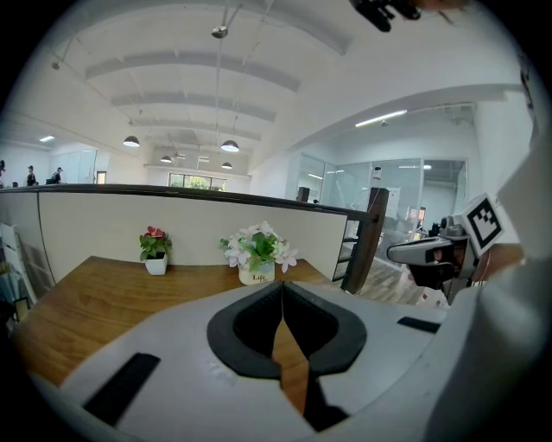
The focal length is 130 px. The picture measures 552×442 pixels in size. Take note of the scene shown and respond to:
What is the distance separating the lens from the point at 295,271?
52.5 cm

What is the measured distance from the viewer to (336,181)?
3831 millimetres

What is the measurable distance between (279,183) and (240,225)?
10.663ft

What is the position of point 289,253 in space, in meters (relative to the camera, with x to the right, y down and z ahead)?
(0.039, 0.091, 0.364)

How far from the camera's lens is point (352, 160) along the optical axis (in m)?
3.199

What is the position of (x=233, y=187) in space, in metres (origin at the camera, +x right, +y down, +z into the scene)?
(-1.729, -1.370, 5.093)

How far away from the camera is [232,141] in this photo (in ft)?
10.577

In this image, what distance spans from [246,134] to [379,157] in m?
4.123

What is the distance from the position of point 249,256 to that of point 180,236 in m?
0.281

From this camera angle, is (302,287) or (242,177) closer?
(302,287)

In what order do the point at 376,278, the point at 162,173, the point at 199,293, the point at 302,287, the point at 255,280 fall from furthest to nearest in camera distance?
the point at 162,173 → the point at 376,278 → the point at 255,280 → the point at 199,293 → the point at 302,287

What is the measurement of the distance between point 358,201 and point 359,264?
2.746 metres

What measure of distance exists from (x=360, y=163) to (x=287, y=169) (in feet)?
6.810

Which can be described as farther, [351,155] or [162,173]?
[162,173]

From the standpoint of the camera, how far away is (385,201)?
1.009 metres

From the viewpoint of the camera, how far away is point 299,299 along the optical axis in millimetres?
82

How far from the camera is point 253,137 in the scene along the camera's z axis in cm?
406.7

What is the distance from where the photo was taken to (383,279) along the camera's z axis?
1765 millimetres

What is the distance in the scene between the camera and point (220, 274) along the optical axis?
428 millimetres

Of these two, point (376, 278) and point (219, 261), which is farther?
point (376, 278)

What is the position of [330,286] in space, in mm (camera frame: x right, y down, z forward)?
(200, 245, 433)

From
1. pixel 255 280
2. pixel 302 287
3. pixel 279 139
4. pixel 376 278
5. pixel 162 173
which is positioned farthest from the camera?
pixel 162 173

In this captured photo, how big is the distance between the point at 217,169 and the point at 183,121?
2.245 meters
